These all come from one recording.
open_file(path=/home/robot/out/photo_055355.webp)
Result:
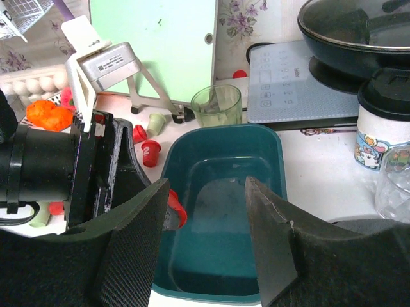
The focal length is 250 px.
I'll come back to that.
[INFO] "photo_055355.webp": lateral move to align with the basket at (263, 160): Right 9.6 centimeters
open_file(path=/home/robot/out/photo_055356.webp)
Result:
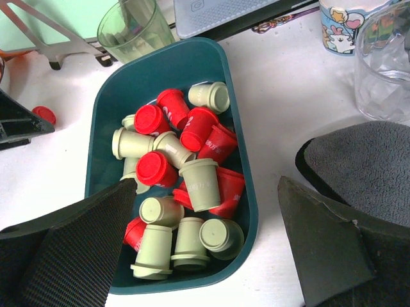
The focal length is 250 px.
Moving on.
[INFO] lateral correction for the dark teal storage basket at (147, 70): Left
